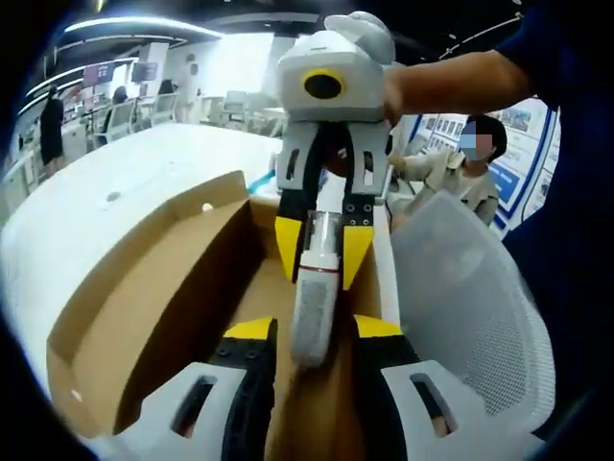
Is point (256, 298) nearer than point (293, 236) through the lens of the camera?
No

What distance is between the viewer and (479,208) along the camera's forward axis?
0.733 metres

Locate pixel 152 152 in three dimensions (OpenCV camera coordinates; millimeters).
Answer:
(-554, -261, 487)

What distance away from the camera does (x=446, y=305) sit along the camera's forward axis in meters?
0.235

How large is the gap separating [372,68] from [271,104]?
15.310 feet

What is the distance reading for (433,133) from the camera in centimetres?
280.6

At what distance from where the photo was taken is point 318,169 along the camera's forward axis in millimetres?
164

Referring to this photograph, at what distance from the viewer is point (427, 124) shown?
3.067 m

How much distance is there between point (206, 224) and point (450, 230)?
0.375 meters

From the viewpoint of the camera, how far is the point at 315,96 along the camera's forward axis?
112mm

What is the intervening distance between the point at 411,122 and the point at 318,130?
14.324 ft

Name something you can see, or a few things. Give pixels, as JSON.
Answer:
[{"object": "white mesh chair", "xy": [470, 298]}]

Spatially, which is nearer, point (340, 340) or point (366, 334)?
point (366, 334)

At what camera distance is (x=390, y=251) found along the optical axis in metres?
0.379

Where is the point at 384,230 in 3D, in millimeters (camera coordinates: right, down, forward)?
(155, 5, 435)

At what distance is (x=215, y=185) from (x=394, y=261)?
1.141 ft

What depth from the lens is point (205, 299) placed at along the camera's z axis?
16.3cm

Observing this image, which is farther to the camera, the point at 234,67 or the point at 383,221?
the point at 234,67
